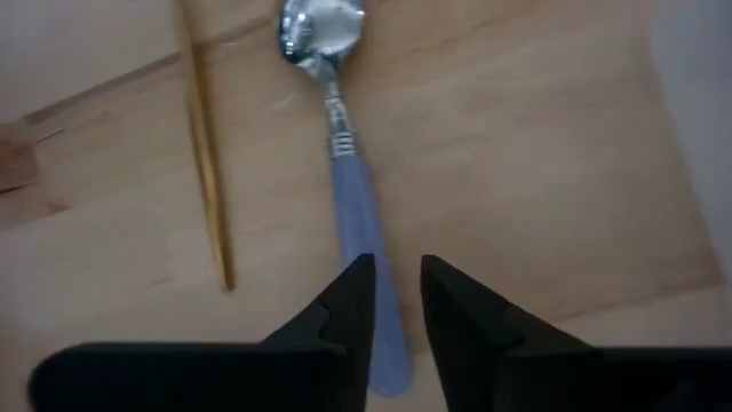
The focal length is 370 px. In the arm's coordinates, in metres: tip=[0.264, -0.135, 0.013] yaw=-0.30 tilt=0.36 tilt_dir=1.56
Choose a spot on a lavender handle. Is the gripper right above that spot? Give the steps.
Lavender handle: pixel (359, 228)
Spot straight below the gripper: (404, 261)
Error right in the picture: about -0.015 m
Error up in the picture: about 0.012 m
Picture right, in the arm's axes = (cos(yaw), sin(yaw)) = (cos(-0.30), sin(-0.30)) = (0.955, -0.296)
Picture up, in the arm's axes = (-sin(yaw), cos(yaw)) = (0.296, 0.955)
Move = error right * picture right + error up * picture up = -0.015 * (0.955, -0.296) + 0.012 * (0.296, 0.955) = (-0.011, 0.016) m
Target = tip + move = (0.264, -0.135) + (-0.011, 0.016) = (0.253, -0.119) m
Length of the move = sqrt((-0.011)^2 + 0.016^2) = 0.019 m
Lined up (within 0.02 m)? 0.019 < 0.02, so yes
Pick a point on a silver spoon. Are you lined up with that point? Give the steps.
Silver spoon: pixel (321, 23)
Spot straight below the gripper: (404, 261)
Error right in the picture: about -0.030 m
Error up in the picture: about 0.086 m
Picture right, in the arm's axes = (cos(yaw), sin(yaw)) = (cos(-0.30), sin(-0.30)) = (0.955, -0.296)
Picture up, in the arm's axes = (-sin(yaw), cos(yaw)) = (0.296, 0.955)
Move = error right * picture right + error up * picture up = -0.030 * (0.955, -0.296) + 0.086 * (0.296, 0.955) = (-0.003, 0.091) m
Target = tip + move = (0.264, -0.135) + (-0.003, 0.091) = (0.261, -0.044) m
Length of the move = sqrt((-0.003)^2 + 0.091^2) = 0.091 m
Lined up (within 0.02 m)? 0.091 >= 0.02, so no
